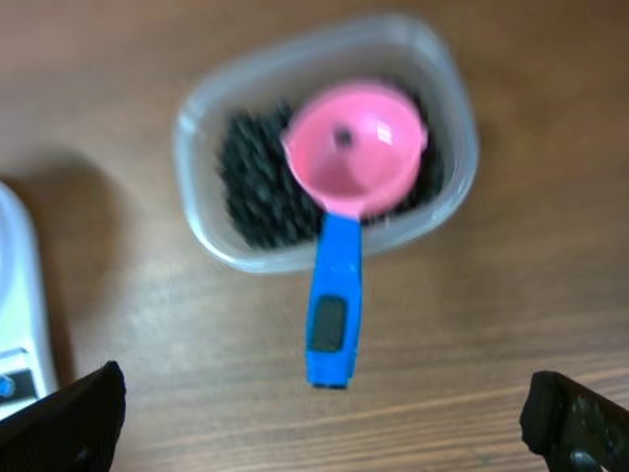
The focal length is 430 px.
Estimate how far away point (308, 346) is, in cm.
19.9
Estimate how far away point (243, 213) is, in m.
0.263
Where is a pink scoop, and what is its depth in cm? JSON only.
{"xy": [354, 139], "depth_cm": 26.7}
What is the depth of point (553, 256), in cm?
26.6
